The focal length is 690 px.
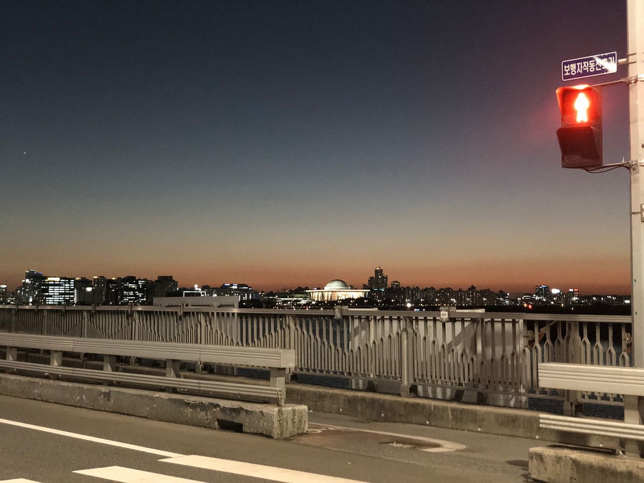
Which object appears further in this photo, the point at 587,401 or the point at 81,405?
the point at 81,405

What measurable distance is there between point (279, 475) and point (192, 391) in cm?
368

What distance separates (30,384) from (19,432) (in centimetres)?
346

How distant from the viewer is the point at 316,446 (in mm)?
8672

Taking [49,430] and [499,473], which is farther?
[49,430]

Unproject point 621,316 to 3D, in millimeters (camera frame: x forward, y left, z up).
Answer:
(8648, -3779, -949)

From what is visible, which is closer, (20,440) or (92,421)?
(20,440)

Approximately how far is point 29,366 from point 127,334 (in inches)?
153

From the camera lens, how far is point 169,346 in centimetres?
1048

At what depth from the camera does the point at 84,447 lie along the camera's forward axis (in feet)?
26.8

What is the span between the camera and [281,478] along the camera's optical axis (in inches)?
271

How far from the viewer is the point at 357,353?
11.5m

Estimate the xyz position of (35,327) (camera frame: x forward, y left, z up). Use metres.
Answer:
(19.23, 8.04, -2.42)

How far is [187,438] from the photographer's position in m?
8.92

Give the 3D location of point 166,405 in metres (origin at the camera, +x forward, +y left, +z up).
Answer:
(10.12, 2.30, -2.42)

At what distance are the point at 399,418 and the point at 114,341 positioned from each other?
479cm

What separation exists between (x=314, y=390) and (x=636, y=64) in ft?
23.4

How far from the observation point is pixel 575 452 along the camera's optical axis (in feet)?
21.9

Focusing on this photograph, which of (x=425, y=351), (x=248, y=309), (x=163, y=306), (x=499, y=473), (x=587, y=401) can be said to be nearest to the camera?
(x=499, y=473)

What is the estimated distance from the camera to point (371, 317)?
11352 mm

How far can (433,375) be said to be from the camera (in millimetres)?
10508

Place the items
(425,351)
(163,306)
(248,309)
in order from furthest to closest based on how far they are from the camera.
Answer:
(163,306)
(248,309)
(425,351)

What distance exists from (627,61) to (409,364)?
5.48 metres
